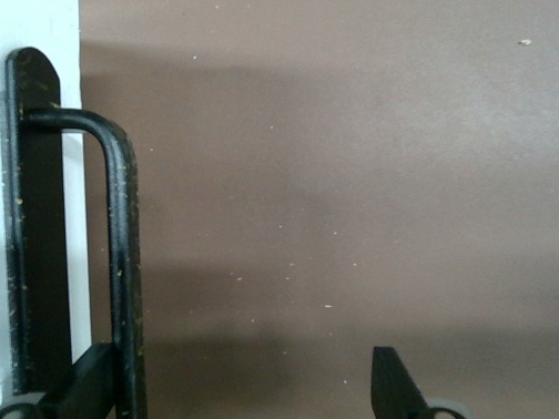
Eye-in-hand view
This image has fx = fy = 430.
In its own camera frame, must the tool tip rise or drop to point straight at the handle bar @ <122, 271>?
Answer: up
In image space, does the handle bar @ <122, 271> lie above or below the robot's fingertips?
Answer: above
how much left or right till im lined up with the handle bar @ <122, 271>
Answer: 1.5in left
